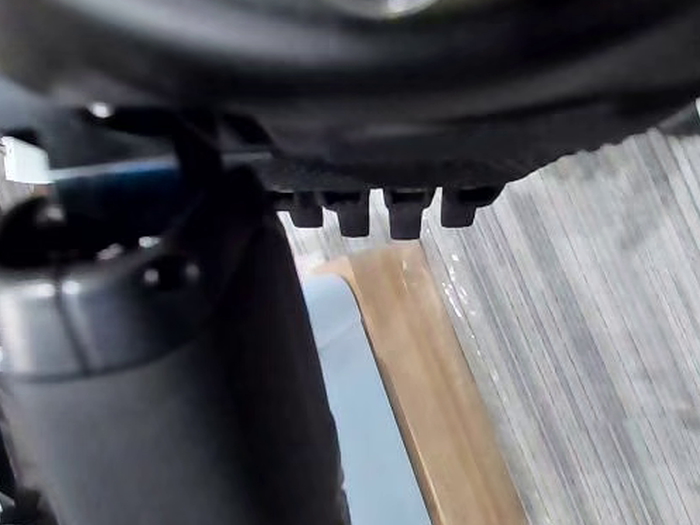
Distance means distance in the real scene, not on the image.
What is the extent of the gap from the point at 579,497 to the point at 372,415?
0.388 metres

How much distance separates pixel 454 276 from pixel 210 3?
68.4 centimetres

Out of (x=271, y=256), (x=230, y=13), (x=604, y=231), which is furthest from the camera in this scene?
(x=604, y=231)

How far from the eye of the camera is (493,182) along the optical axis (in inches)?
3.47

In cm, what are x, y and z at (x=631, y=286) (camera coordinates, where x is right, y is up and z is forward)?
(36.3, -3.2, 56.0)

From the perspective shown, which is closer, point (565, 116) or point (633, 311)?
point (565, 116)

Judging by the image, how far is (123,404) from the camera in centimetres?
4.8

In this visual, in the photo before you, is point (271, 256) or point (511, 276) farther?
point (511, 276)

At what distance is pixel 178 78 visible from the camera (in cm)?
5.1

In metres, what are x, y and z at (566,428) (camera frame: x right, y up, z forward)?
(0.335, -0.258, 0.660)

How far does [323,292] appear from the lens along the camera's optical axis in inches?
22.01

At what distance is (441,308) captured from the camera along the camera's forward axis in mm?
731

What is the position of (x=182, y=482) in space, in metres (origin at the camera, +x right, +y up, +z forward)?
(-0.021, -0.027, 0.051)

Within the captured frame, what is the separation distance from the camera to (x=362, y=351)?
591 millimetres

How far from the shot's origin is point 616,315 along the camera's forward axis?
0.579m

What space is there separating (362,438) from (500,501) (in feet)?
1.185

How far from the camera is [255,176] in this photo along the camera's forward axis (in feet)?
0.233

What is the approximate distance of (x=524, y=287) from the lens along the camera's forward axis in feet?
2.098

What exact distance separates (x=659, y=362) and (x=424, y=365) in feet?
1.017

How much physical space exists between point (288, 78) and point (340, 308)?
533mm

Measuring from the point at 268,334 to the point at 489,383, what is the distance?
2.384ft

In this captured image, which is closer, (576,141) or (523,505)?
(576,141)

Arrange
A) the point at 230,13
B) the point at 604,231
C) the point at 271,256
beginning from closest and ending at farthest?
the point at 230,13 → the point at 271,256 → the point at 604,231
